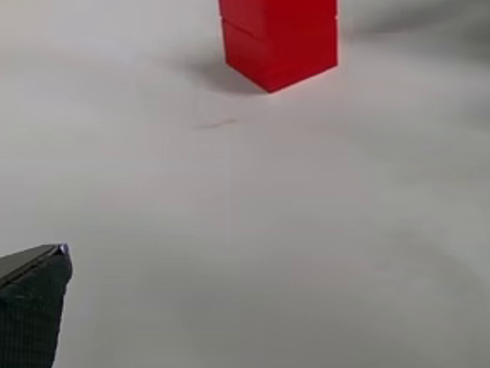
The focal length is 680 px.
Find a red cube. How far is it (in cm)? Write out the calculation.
Position in the image: (280, 17)
Opposite edges: (221, 21), (339, 6)
Size in pixels = √((339 − 221)² + (21 − 6)²) = 119 px
True size ≈ 4.0 cm
Depth = focal length × true size / size in pixels = 680 × 4.0 / 119 = 22.9 cm
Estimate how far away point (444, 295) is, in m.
0.15
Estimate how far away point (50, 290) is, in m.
0.09
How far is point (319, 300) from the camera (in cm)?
15.5
